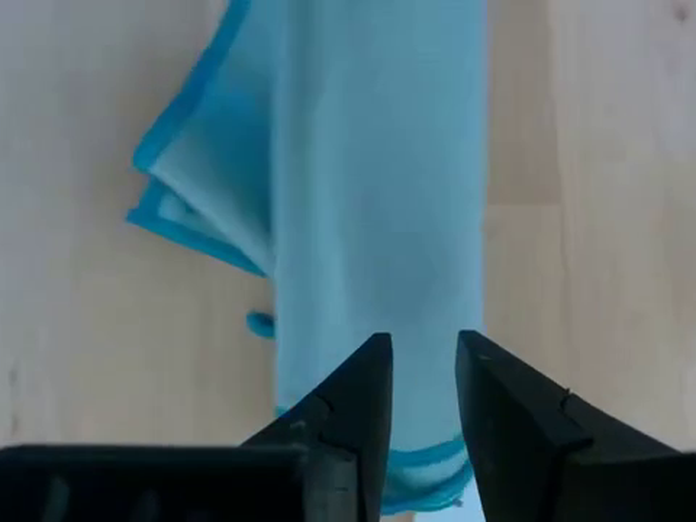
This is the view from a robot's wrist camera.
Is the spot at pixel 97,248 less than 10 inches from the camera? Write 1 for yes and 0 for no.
1
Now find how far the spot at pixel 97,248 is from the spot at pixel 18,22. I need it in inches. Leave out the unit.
3.5
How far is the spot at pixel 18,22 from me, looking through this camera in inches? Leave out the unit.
7.1
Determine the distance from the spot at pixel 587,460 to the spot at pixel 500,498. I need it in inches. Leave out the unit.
1.0
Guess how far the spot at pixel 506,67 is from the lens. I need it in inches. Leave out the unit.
7.6
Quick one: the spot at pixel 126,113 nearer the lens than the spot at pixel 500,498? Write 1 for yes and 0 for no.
0
